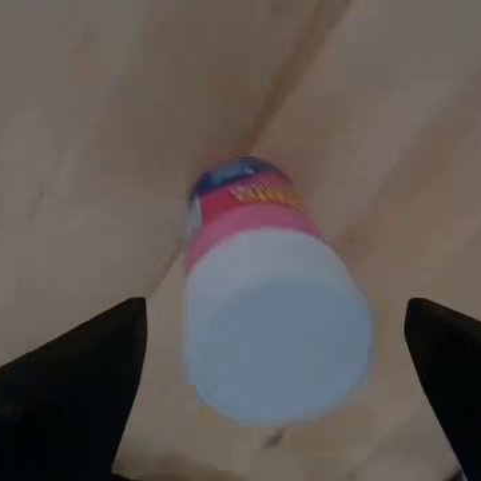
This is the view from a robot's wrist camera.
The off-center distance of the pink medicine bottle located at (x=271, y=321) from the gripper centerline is 0.004 m to the left.
